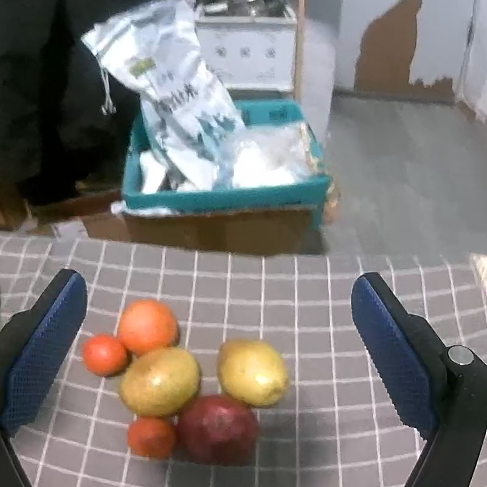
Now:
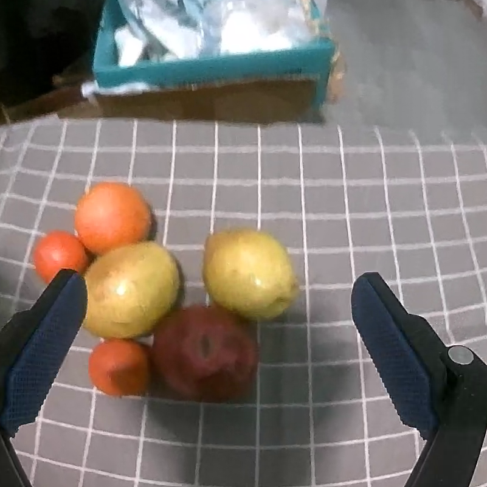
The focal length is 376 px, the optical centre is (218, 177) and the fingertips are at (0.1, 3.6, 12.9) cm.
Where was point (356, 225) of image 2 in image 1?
[338, 336]
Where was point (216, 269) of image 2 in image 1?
[227, 367]
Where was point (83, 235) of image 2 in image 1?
[125, 339]
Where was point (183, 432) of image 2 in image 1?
out of view
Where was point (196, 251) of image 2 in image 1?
[212, 354]
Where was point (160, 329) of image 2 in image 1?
[183, 411]
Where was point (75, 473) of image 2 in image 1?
out of view
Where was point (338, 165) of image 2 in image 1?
[325, 289]
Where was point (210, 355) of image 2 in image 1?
[223, 428]
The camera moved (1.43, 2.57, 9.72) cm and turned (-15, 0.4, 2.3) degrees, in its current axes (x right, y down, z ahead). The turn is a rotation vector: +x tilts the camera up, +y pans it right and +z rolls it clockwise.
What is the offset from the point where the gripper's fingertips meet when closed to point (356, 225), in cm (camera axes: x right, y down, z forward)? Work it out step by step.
Same point in image 1: (338, 336)
Lens distortion: too large to triangulate
Depth by eye ~ 31.8 cm
Right of the camera ~ 12.4 cm
Down from the camera ~ 4.3 cm
Offset = (right, down, depth) - fingertips = (12.4, 4.3, 31.8) - (0.1, 3.6, 12.9) = (12.3, 0.7, 18.9) cm
Between the fingers? no
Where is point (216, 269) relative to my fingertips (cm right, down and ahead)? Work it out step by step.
Same point in image 1: (227, 367)
Lens distortion: too large to triangulate
Depth by eye ~ 25.5 cm
Right of the camera ~ -0.1 cm
Down from the camera ~ 6.4 cm
Offset = (right, down, depth) - fingertips = (-0.1, 6.4, 25.5) - (0.1, 3.6, 12.9) = (-0.2, 2.8, 12.6) cm
Between the fingers? no
